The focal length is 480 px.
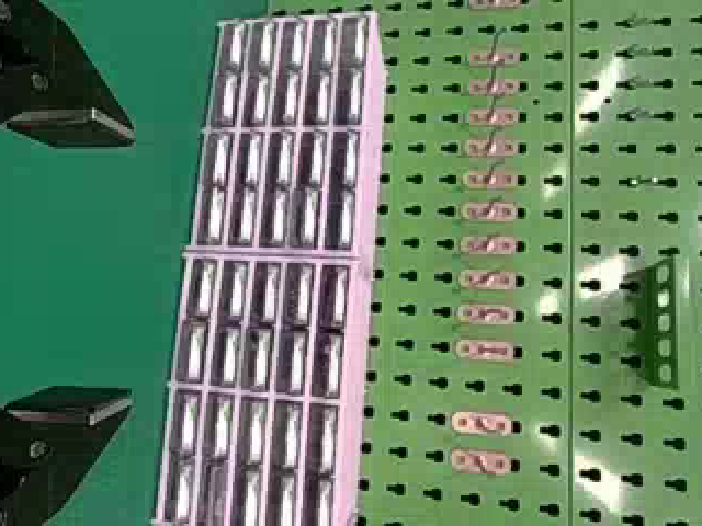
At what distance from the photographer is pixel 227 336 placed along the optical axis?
56.3 centimetres

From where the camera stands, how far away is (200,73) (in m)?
0.613

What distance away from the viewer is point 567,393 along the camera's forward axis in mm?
631

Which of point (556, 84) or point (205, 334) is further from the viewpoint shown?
point (556, 84)

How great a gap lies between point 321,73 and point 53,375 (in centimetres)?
45.5

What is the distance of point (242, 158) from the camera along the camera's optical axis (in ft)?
1.996

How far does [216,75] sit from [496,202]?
1.408ft

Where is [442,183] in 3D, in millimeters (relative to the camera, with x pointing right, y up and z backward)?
(135, 120, -714)

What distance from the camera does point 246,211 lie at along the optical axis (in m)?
0.591

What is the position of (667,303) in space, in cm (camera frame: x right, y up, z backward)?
(40.4, -5.2, -60.9)

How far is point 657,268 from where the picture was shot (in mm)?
610

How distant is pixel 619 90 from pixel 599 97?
0.093 feet

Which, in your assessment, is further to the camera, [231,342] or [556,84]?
[556,84]

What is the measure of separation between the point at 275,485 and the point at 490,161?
52.7 centimetres

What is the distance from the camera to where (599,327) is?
0.638 m

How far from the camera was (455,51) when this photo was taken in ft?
2.452

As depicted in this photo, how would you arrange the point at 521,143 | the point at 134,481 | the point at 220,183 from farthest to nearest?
the point at 521,143 > the point at 220,183 > the point at 134,481

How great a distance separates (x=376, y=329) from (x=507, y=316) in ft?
0.605

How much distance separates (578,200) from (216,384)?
1.793 ft

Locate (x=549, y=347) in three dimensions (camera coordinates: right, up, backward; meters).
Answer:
(0.268, -0.115, -0.645)

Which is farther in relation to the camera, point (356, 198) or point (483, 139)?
point (483, 139)

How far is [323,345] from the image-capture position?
54.8 cm

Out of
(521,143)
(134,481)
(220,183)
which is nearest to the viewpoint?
(134,481)
